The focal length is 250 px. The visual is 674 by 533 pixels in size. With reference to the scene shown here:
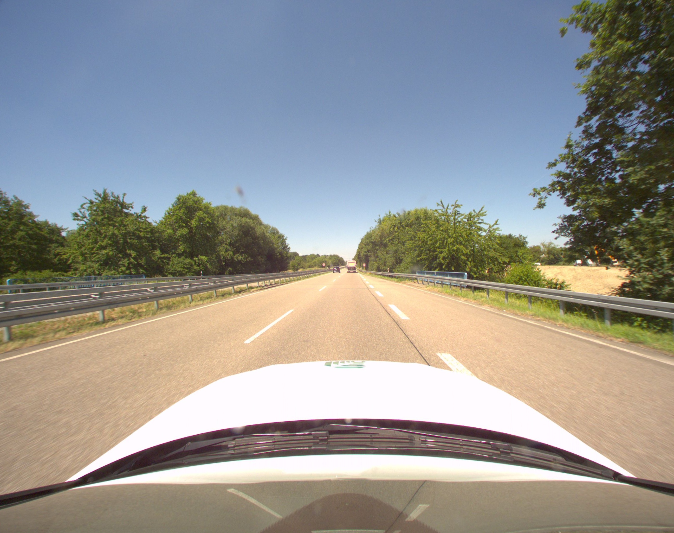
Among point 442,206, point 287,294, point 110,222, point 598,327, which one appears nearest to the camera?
point 598,327

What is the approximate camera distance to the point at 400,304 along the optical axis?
1051cm

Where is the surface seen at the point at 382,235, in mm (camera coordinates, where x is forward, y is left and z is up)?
(40736, -6566, 4716)

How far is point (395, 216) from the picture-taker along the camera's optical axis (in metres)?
38.8

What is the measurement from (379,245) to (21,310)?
38241 mm

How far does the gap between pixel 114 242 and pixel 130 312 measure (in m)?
28.2

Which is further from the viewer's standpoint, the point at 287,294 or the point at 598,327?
the point at 287,294

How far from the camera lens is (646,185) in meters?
7.35

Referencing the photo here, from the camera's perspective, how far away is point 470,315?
8195 millimetres

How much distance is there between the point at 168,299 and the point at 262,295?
4469 millimetres

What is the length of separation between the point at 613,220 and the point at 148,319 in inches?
571

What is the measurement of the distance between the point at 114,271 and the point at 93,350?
101 ft

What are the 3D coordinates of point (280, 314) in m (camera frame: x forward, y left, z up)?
(8.21, 1.98, -1.60)

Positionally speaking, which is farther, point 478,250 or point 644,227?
point 478,250

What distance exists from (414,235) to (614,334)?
71.6 ft

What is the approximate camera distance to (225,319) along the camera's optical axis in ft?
24.5

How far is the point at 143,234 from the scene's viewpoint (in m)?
32.0

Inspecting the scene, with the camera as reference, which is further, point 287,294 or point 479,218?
point 479,218

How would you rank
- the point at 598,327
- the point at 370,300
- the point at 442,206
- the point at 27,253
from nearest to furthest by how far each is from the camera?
the point at 598,327
the point at 370,300
the point at 442,206
the point at 27,253

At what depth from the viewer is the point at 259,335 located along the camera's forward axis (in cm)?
565

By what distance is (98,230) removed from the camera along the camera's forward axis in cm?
3019

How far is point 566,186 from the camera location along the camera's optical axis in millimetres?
9951

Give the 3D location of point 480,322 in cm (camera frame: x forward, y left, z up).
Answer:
(708, -390, -159)
